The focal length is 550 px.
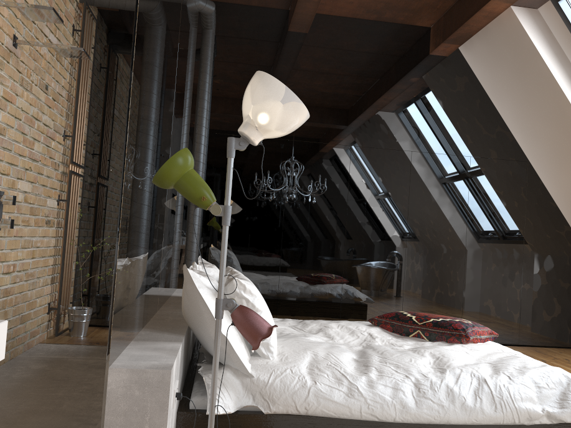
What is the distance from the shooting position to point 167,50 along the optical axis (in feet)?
9.19

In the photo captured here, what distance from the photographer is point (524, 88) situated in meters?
5.37

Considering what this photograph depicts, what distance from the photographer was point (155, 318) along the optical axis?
2988 mm

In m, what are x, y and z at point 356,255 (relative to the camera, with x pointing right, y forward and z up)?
(0.74, 5.75, -0.43)

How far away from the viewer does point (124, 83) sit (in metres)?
5.55

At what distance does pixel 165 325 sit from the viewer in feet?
9.15

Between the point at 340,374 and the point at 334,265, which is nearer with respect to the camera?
the point at 340,374

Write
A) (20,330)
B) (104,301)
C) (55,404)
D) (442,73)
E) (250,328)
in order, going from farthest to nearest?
(442,73) > (104,301) > (20,330) > (55,404) > (250,328)

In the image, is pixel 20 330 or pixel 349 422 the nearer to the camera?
pixel 349 422

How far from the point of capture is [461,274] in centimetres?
587

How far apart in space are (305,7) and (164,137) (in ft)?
9.25

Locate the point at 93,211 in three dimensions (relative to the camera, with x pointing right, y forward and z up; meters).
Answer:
(-1.89, 5.47, 0.03)

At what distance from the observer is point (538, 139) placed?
18.5 feet

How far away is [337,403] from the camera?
2.41m

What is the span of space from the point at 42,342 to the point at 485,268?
4377 mm

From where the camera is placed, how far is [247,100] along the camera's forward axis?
2.02 m

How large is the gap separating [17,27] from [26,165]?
919mm

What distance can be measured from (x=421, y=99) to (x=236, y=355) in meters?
4.28

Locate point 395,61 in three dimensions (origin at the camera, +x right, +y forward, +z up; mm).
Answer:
(1170, 5882, 1631)

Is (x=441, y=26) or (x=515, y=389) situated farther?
(x=441, y=26)

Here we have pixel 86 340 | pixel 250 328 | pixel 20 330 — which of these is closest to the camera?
pixel 250 328

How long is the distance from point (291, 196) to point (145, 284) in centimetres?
320

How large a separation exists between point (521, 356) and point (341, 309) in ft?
8.88
